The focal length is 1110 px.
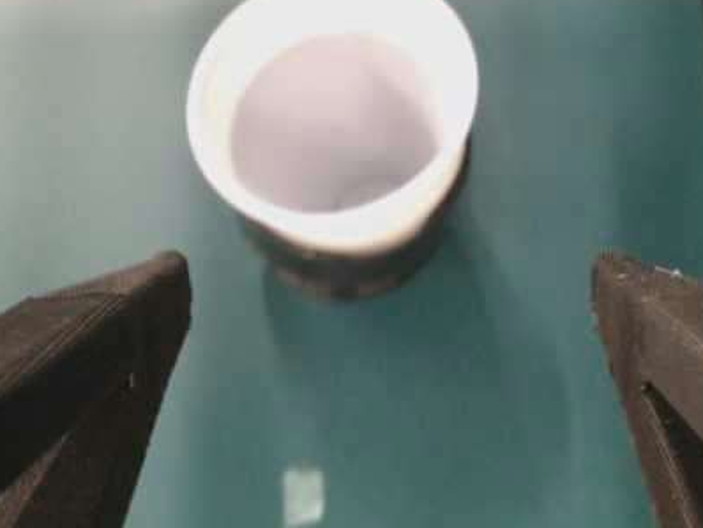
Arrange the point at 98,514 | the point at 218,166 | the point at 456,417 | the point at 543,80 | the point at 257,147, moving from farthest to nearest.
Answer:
1. the point at 543,80
2. the point at 456,417
3. the point at 257,147
4. the point at 218,166
5. the point at 98,514

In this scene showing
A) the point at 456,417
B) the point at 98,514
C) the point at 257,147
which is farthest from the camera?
the point at 456,417

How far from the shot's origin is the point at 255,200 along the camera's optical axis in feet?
0.951

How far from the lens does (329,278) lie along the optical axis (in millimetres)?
341

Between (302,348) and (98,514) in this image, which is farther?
(302,348)

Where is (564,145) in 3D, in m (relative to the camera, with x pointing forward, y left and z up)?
(0.389, -0.075, 0.042)

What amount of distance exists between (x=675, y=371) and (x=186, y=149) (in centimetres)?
31.3

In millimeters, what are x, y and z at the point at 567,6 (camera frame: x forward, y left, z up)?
(405, -80, 95)

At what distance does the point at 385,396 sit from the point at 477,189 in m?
0.079

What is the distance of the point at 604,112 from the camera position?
1.287 ft

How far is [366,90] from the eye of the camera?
337 millimetres

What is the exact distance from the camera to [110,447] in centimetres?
10.7

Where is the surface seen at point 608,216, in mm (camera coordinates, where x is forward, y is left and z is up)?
(381, -89, 17)

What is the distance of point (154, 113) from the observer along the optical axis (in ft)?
1.289

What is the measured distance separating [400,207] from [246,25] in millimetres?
69

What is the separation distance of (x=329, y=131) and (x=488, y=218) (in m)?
0.068

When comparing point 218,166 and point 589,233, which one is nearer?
point 218,166

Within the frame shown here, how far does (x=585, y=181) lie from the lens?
1.262ft

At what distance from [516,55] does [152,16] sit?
0.132 metres

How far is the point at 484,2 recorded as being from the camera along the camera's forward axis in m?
0.405

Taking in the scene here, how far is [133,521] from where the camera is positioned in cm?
35.1

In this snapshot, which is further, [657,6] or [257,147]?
[657,6]

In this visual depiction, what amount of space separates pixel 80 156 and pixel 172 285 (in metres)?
0.284
